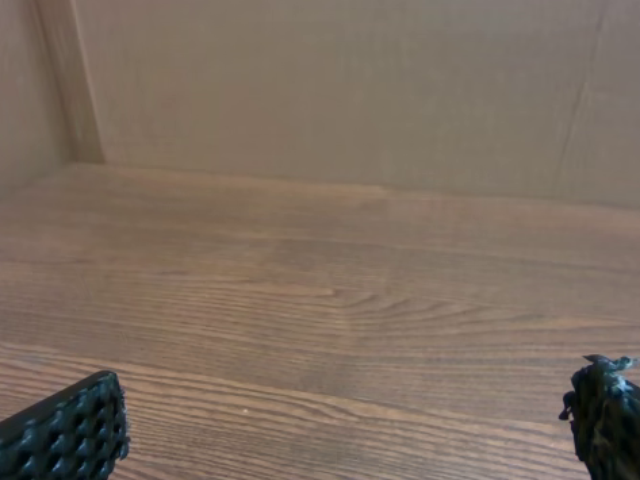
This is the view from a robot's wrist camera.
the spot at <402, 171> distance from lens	60.3 cm
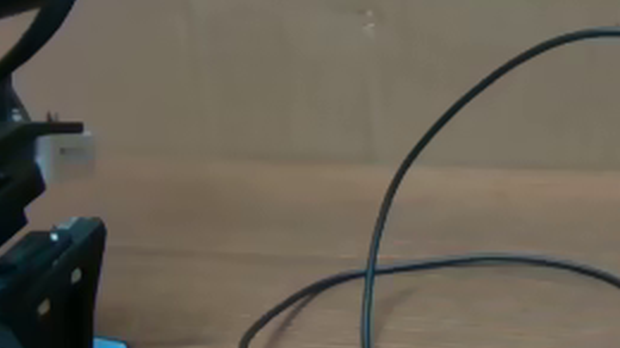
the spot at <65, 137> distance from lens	40.5 cm
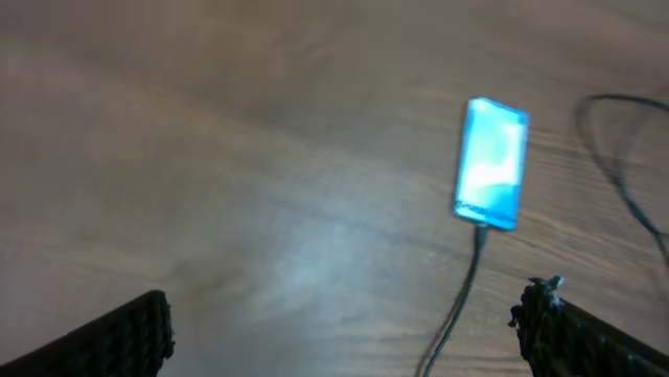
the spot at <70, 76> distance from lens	34.0 cm
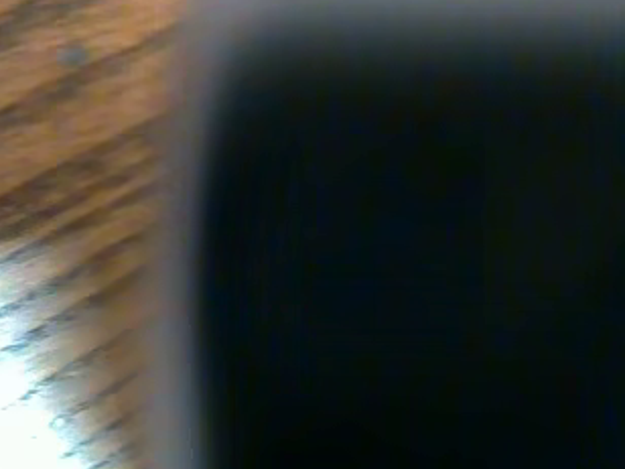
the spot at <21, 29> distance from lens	8.5 cm
